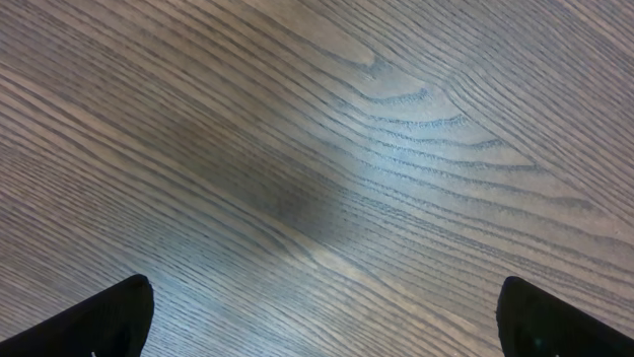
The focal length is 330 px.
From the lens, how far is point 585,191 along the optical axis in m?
0.230

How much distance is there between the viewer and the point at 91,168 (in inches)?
8.08

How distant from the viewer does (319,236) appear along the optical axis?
222 mm

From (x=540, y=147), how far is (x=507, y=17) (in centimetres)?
8.9

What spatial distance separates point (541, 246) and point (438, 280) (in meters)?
0.079

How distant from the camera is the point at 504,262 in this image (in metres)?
0.235

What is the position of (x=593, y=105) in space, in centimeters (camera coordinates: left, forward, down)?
(-18.9, 22.0, -5.0)

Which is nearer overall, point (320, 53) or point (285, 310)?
point (320, 53)

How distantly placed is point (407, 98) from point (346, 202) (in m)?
0.078

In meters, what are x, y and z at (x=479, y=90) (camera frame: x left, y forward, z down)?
(-0.106, 0.213, -0.058)

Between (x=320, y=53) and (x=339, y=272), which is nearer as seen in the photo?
(x=320, y=53)

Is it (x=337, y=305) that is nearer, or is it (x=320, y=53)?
(x=320, y=53)

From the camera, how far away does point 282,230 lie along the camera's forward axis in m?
0.220

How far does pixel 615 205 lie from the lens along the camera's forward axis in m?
0.233

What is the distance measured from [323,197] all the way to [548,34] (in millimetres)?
181

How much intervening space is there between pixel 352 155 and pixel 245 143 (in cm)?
6.9

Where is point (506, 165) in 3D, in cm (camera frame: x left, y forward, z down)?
(-13.0, 22.3, -0.9)

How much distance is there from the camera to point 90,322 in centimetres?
6.7

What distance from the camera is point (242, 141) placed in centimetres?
20.9

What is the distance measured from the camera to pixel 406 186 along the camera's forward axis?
22.1 centimetres

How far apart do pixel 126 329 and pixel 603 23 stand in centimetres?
30.2
